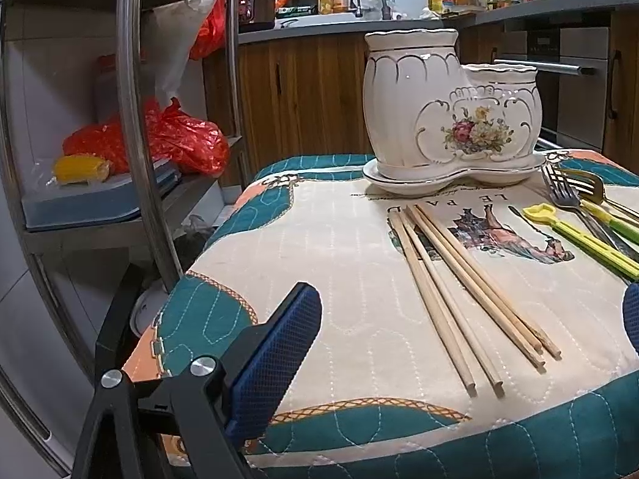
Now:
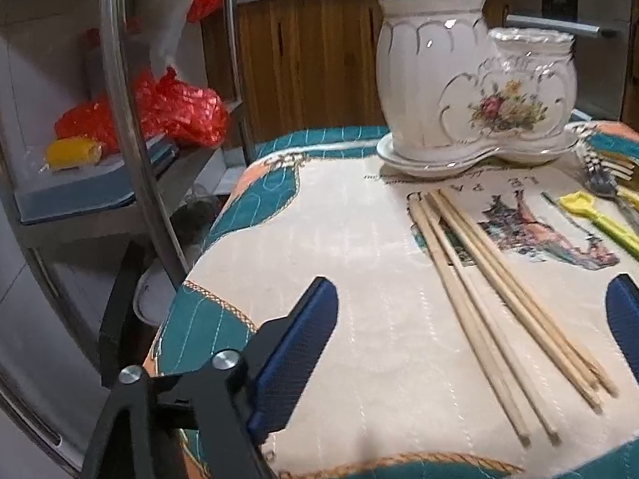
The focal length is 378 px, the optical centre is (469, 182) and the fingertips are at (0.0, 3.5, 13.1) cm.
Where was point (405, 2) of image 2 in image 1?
[386, 38]
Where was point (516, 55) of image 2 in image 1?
[484, 84]
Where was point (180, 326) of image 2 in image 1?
[179, 305]
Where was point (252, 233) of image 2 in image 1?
[249, 235]
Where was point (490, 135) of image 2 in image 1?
[462, 157]
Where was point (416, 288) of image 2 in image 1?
[389, 276]
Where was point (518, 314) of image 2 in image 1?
[476, 296]
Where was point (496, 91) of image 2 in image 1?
[466, 116]
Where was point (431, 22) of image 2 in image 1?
[408, 55]
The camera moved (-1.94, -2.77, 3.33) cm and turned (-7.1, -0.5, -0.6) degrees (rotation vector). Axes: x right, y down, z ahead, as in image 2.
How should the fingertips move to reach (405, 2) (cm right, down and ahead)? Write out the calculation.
In image 1: (386, 38)
Lens distortion: too large to triangulate
Estimated depth ≈ 24.5 cm
Right of the camera ≈ -4.6 cm
Down from the camera ≈ -12.9 cm
From the fingertips = (right, down, depth) - fingertips = (-4.6, -12.9, 24.5) - (0.0, 3.5, 13.1) = (-4.6, -16.4, 11.4) cm
Between the fingers? no
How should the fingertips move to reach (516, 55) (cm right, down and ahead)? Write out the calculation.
In image 1: (484, 84)
Lens distortion: small
With the camera's turn undone = (484, 84) rotated by (7.1, 0.5, 0.6) degrees = (489, 32)
Shift in x = 489 - 516 = -27 px
Pixels from centre = 489 - 469 = 20 px
Depth = (focal length * move right - pixels from centre * move ahead) / shift = (378 * (-1.94) - 20 * 3.33) / (-27) = (-733.32 - 66.6) / (-27) = -799.92 / (-27) = 29.6 cm
Right of the camera ≈ 3.9 cm
Down from the camera ≈ -10.4 cm
From the fingertips = (right, down, depth) - fingertips = (3.9, -10.4, 29.6) - (0.0, 3.5, 13.1) = (3.9, -13.9, 16.5) cm
Between the fingers? no
